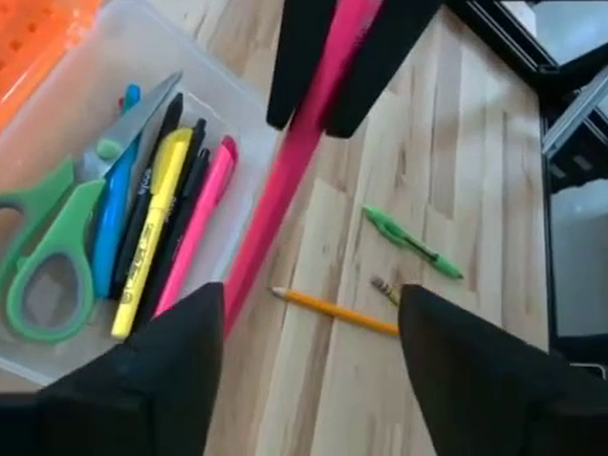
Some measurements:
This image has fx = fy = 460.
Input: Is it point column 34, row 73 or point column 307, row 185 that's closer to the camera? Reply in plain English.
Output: Looking at point column 34, row 73 and point column 307, row 185, what sits nearer the lens is point column 34, row 73.
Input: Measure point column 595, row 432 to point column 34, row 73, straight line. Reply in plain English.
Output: The 3D distance between point column 595, row 432 and point column 34, row 73 comes to 29.5 cm.
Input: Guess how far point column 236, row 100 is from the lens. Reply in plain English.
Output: From the lens, point column 236, row 100 is about 32.3 cm away.
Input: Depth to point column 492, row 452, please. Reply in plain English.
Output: The camera is separated from point column 492, row 452 by 7.2 cm.
